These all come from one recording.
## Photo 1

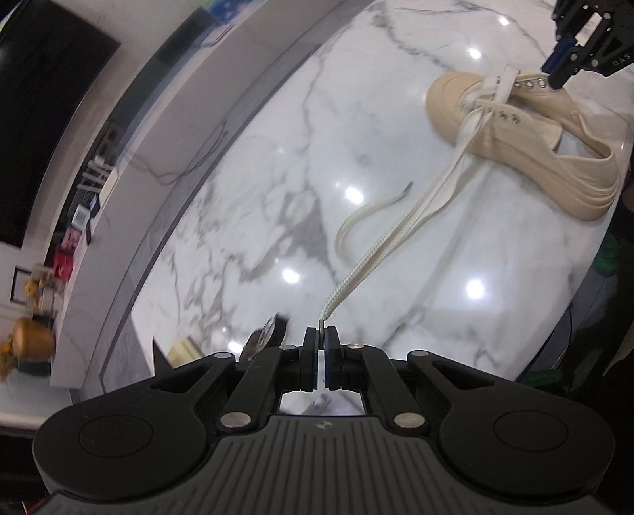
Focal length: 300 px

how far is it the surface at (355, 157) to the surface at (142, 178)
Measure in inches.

50.9 inches

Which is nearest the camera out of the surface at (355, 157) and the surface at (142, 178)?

the surface at (355, 157)

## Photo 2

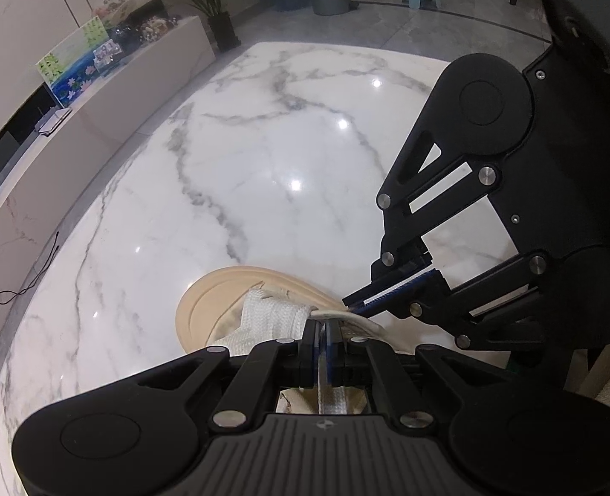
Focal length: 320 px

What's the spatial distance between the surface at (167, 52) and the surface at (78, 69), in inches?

18.0 inches

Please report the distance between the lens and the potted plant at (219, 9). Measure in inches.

53.8 inches

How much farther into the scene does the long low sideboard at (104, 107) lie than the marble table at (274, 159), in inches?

28.3 inches

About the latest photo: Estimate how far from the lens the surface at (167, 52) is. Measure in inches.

48.5 inches

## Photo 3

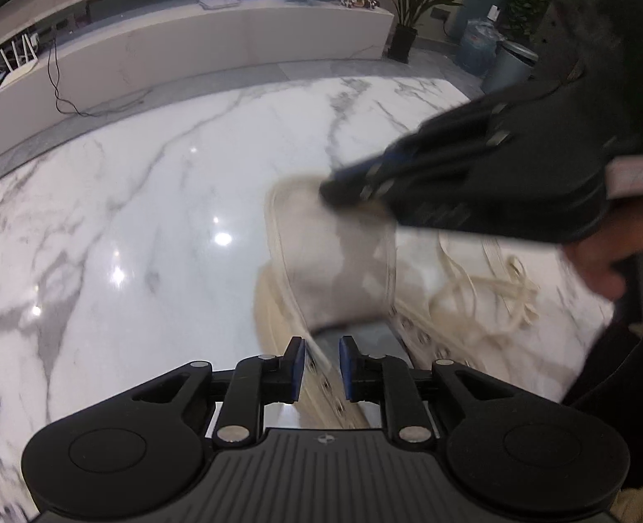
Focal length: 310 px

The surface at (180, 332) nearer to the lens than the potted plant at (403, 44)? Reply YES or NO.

YES

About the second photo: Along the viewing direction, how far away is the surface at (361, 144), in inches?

14.4 inches

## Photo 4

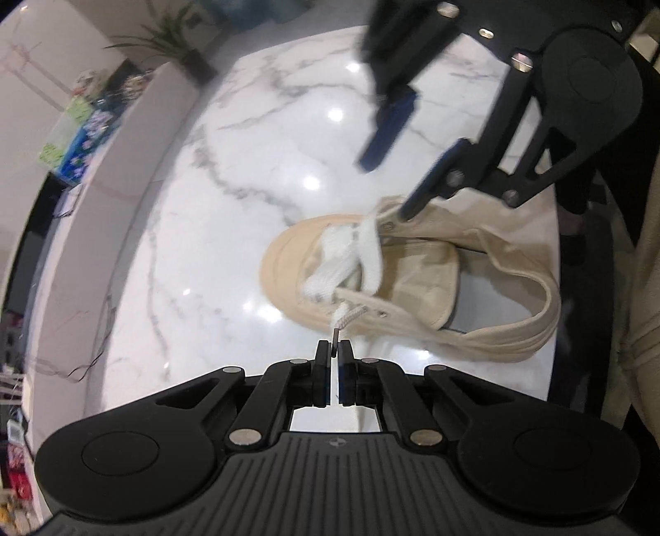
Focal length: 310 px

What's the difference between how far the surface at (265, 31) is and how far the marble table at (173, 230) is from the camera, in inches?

41.7 inches

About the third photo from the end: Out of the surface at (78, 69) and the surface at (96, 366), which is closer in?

the surface at (96, 366)

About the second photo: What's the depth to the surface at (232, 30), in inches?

58.1 inches

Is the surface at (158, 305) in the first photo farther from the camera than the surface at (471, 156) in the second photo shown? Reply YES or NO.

YES

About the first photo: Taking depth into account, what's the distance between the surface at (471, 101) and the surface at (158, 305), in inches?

24.1 inches

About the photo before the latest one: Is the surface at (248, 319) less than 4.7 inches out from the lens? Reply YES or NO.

NO

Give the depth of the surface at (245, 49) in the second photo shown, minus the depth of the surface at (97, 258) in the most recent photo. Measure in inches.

16.8 inches

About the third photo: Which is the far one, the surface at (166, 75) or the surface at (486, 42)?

the surface at (486, 42)

